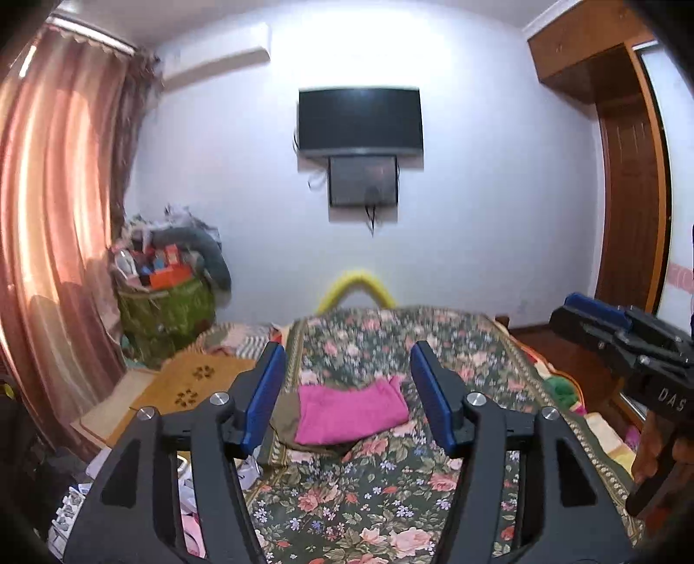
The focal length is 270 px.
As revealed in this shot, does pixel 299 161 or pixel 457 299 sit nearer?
pixel 299 161

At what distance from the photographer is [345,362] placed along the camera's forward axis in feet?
2.598

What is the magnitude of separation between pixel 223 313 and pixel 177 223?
72.1 centimetres

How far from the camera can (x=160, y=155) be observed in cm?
145.3

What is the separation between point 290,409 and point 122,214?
6.084 feet

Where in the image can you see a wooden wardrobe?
(624, 174)

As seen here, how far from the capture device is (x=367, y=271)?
1.677 m

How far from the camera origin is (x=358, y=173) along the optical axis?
1433 millimetres

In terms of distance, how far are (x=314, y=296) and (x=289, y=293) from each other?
0.554 ft

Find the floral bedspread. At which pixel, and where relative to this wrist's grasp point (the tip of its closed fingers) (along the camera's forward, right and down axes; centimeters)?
[390, 490], offset (18.8, 6.7, 29.6)

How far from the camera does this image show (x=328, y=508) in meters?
0.300

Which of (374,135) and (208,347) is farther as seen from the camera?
(374,135)

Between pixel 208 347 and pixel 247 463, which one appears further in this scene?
pixel 208 347

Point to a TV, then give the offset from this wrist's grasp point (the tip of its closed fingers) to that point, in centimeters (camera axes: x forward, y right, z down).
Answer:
(360, 122), offset (122.1, 7.1, -94.9)

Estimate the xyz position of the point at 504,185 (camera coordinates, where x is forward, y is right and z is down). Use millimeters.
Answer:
(1498, 1059, -640)

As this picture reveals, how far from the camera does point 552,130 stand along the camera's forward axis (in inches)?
52.98

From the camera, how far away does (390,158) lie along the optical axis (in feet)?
4.609

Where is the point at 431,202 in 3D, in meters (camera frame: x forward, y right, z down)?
(1.549, 0.519, -0.479)

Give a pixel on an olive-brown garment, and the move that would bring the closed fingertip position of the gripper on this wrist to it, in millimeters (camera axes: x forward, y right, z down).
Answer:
[284,419], offset (407, -145, 283)

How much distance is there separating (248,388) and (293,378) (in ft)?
2.215

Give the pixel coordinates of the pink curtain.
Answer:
[56,217]

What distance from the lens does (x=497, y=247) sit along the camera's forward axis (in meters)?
1.620
